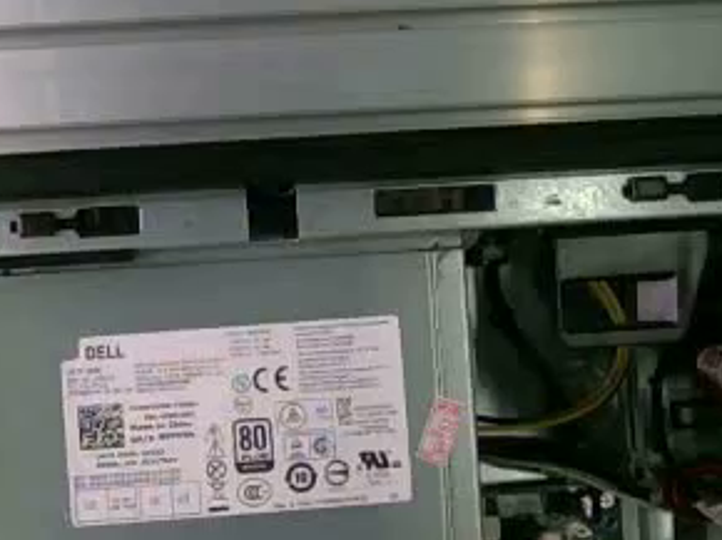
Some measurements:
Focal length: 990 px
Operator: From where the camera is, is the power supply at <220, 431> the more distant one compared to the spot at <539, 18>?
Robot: No.
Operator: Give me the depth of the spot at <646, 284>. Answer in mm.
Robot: Around 244 millimeters.
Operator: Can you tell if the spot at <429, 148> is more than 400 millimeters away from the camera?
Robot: No.
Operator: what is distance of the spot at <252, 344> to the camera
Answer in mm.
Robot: Around 223 millimeters.
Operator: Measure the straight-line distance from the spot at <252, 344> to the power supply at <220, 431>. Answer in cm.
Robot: Around 2 centimeters.
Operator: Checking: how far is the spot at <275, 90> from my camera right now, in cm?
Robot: Around 38 centimeters.
